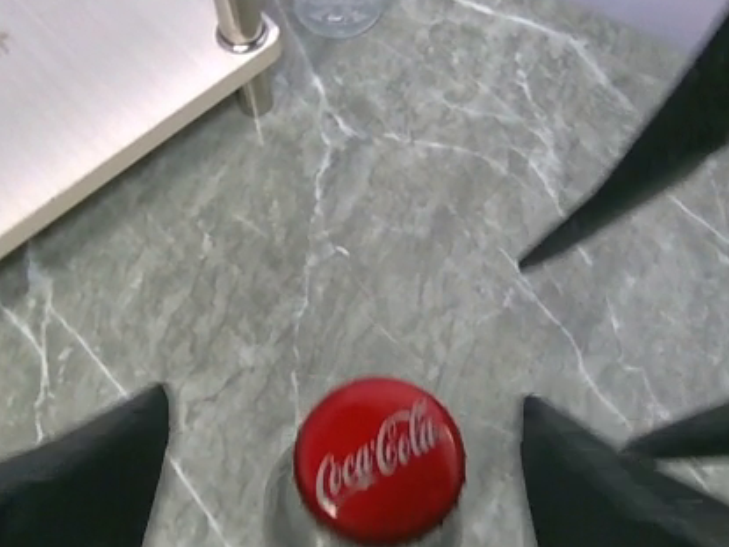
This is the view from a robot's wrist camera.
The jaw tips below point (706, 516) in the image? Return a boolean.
false

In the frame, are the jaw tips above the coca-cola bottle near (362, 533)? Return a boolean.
true

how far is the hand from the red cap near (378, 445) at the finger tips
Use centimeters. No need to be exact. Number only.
4

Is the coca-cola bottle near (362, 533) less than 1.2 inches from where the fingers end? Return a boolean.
false

